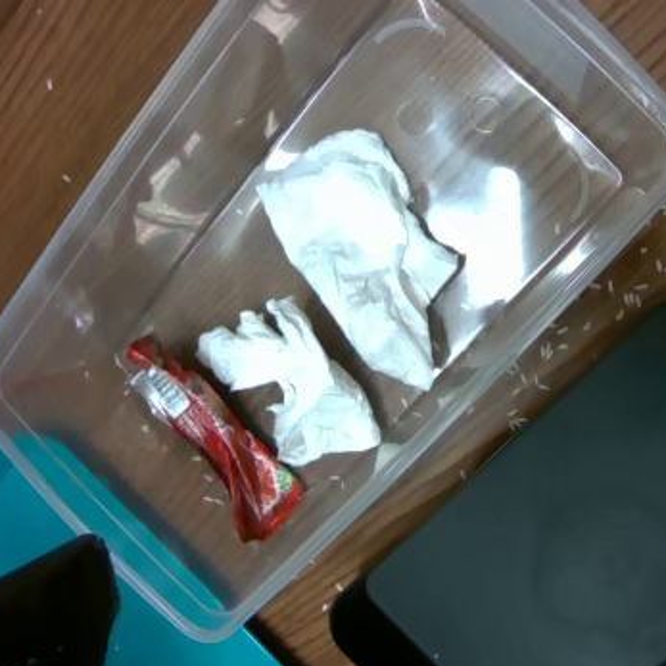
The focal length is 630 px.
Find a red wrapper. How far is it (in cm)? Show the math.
Location: (187, 404)
Opposite edges: (147, 337), (280, 525)
Size in the image = √((280 − 147)² + (525 − 337)²) = 230 px
Real size ≈ 13.6 cm
Depth = focal length × real size ÷ size in the image = 630 × 13.6 ÷ 230 = 37.3 cm
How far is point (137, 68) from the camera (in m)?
0.371
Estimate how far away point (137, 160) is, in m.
0.276
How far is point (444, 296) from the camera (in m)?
0.348
